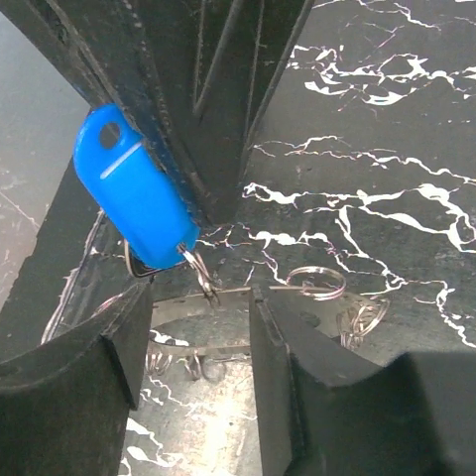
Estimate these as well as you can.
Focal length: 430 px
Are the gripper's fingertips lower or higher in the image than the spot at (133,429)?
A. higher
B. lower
A
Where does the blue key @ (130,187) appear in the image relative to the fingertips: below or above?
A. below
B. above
B
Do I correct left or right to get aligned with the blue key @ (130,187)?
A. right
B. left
B
